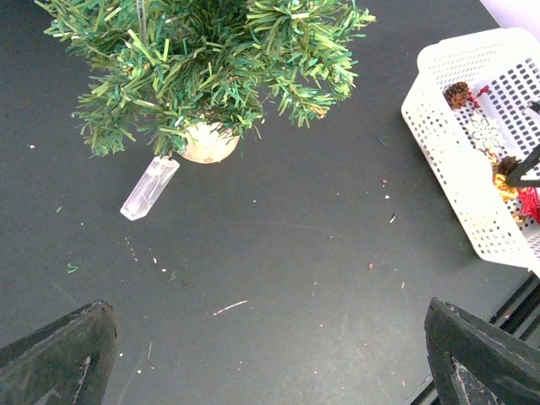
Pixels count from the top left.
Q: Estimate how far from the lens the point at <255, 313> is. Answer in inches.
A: approximately 15.4 inches
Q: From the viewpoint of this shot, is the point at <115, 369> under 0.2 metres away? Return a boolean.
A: false
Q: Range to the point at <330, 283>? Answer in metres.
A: approximately 0.426 metres
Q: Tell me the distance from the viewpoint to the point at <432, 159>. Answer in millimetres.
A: approximately 510 millimetres
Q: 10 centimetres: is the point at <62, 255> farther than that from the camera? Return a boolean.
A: true
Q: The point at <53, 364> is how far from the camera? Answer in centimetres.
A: approximately 6.8 centimetres
